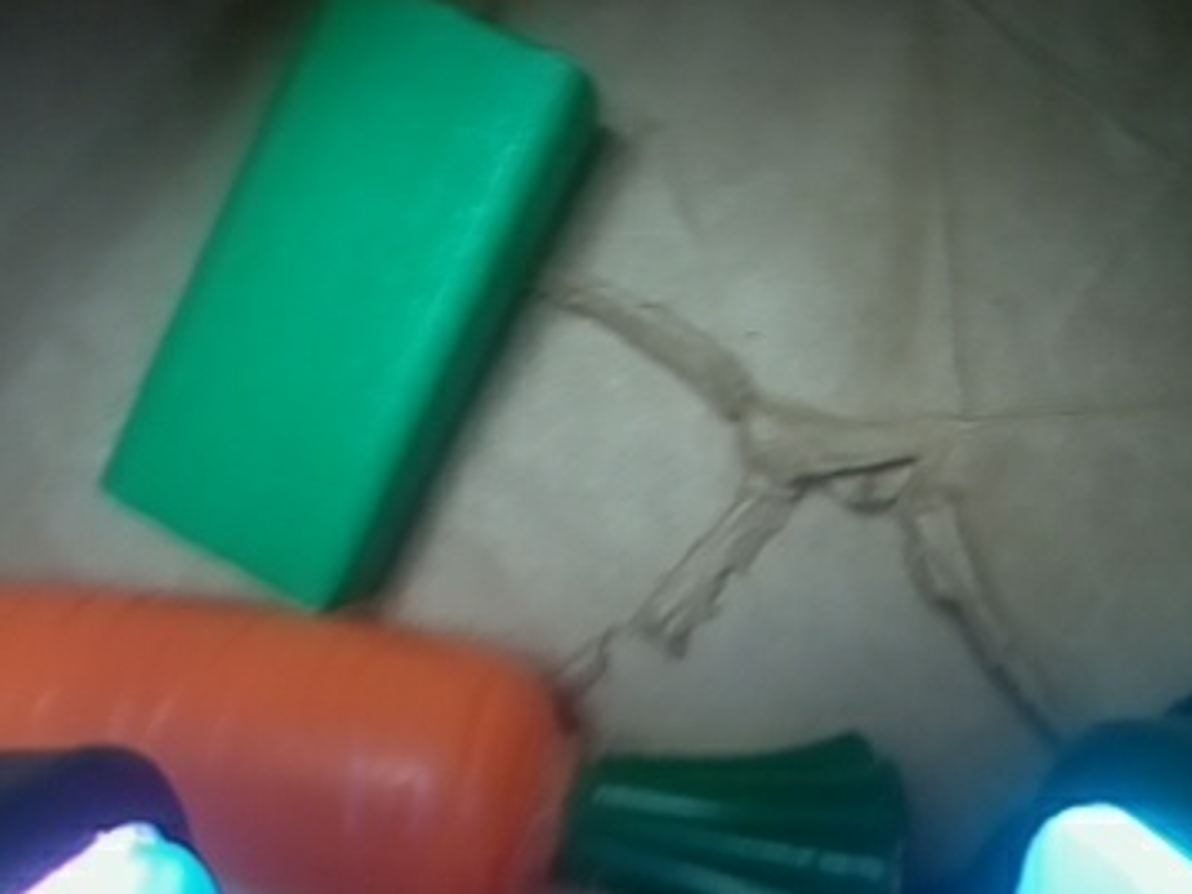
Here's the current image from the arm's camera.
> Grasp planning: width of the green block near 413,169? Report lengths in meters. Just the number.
0.033
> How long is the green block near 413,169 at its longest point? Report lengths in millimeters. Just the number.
63
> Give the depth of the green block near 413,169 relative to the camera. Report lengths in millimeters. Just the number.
118
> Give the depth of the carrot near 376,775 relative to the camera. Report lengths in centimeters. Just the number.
10.4
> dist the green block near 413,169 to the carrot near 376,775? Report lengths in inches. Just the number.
2.4
